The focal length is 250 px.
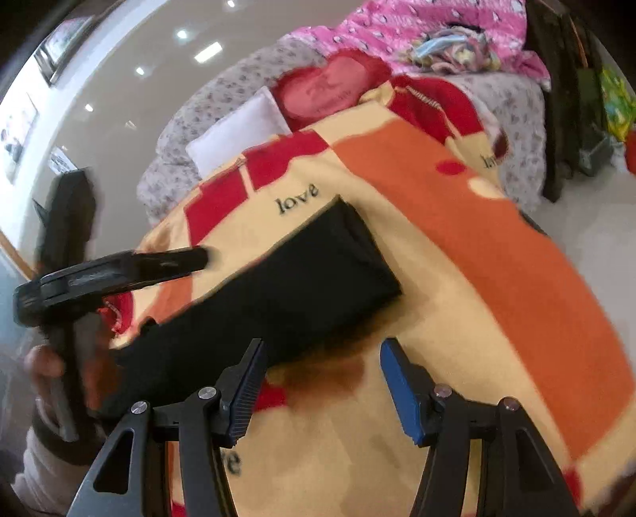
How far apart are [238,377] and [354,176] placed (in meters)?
0.197

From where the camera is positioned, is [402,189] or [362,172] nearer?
[402,189]

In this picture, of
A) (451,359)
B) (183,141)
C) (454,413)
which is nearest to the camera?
(454,413)

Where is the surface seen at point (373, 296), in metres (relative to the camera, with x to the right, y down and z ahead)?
(0.030, 0.008, 0.136)

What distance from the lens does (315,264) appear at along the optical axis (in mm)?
172

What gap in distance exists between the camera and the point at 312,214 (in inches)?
9.49

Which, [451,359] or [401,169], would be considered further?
[401,169]

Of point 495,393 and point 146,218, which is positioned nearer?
point 495,393

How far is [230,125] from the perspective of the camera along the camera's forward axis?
0.744 metres

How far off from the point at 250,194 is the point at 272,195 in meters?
0.045

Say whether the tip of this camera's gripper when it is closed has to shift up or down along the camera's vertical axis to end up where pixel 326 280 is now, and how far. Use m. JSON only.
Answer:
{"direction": "up", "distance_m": 0.038}

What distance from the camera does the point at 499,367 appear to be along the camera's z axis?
8.6cm

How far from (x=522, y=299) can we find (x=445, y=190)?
0.380 feet

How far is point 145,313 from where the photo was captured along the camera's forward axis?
1.229 feet

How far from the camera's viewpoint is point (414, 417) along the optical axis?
2.68 inches

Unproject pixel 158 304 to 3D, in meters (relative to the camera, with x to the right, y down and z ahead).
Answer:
(-0.269, 0.037, 0.346)

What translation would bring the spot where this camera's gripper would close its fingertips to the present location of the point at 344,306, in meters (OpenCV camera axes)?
(0.014, -0.023, 0.013)

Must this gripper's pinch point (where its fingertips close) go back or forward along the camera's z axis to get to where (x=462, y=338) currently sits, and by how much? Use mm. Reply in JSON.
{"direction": "back", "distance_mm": 24}

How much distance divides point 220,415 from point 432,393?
0.241ft

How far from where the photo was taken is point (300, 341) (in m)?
0.151

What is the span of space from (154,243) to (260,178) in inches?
10.59

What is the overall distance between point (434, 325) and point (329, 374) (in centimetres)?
6.6

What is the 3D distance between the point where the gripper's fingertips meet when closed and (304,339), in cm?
2.3

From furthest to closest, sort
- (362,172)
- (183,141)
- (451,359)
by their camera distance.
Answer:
(183,141) > (362,172) > (451,359)

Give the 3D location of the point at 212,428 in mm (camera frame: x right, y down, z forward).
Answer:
(-34, 46, 62)

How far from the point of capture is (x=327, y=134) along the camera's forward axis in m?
0.286

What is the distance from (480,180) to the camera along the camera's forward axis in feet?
0.536
